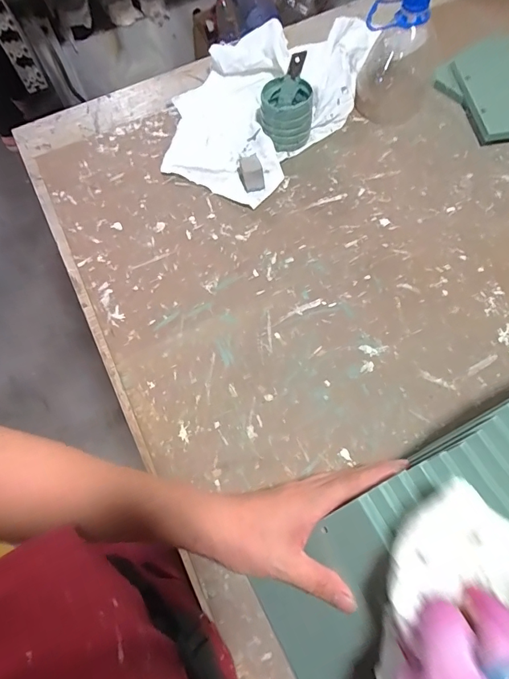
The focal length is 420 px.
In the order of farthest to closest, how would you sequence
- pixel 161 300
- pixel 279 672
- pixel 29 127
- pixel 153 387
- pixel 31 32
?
1. pixel 31 32
2. pixel 29 127
3. pixel 161 300
4. pixel 153 387
5. pixel 279 672

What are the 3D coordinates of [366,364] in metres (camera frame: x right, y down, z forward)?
(0.118, 0.027, 0.442)

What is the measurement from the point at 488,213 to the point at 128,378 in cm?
47.1

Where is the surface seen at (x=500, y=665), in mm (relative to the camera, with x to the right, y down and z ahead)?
(116, 153, 198)

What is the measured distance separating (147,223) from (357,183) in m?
0.275

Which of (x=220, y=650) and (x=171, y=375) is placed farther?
(x=171, y=375)

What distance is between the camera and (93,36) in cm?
137.2

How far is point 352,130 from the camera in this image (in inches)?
23.22

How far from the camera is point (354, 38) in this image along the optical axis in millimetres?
645

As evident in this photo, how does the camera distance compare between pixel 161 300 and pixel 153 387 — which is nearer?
pixel 153 387

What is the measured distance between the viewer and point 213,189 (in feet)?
1.800

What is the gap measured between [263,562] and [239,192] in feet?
1.393

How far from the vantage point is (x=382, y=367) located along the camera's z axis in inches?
17.36

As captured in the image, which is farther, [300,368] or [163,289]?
[163,289]

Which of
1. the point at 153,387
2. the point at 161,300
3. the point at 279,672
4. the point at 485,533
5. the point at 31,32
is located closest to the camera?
the point at 485,533

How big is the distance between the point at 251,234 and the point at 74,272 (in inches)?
8.67

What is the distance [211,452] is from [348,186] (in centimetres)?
37.4

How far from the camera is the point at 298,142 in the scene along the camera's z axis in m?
0.560

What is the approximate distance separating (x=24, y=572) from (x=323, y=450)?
27.8cm

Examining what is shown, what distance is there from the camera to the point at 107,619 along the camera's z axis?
0.204 metres

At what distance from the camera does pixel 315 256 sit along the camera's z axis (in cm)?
50.5

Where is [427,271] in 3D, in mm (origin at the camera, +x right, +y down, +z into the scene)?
(201, -78, 489)

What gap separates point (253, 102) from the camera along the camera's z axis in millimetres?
588
